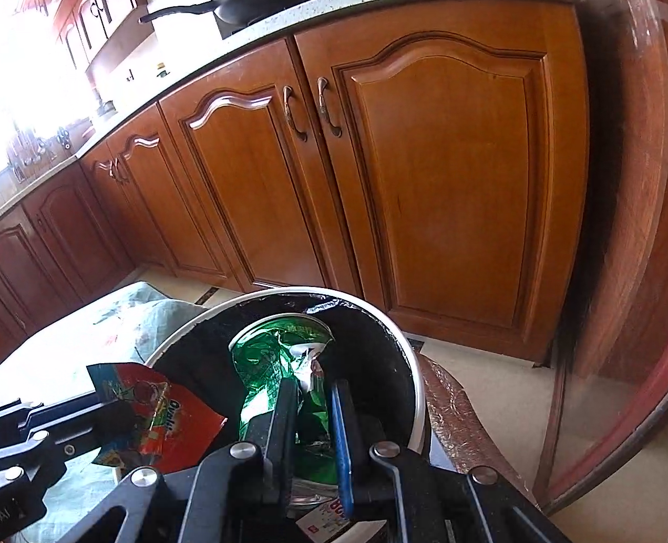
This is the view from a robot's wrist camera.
**Question:** Estimate the distance between the camera and pixel (535, 169).
Options: 80.6 centimetres | 160.0 centimetres | 20.5 centimetres | 40.6 centimetres
**Answer:** 40.6 centimetres

**Question:** the depth at pixel (248, 245)?
Options: 124.5 centimetres | 87.8 centimetres
**Answer:** 87.8 centimetres

**Question:** I need to know: is the wrapper @ (156, 428) over 24 centimetres from the camera?
Options: No | Yes
**Answer:** No

**Question:** is the can @ (271, 359) nearer to camera compared to pixel (353, 174)
Options: No | Yes
**Answer:** Yes

**Question:** Range to the bin @ (413, 396)?
Options: 15.6 centimetres | 33.7 centimetres | 7.2 centimetres | 73.1 centimetres
**Answer:** 15.6 centimetres

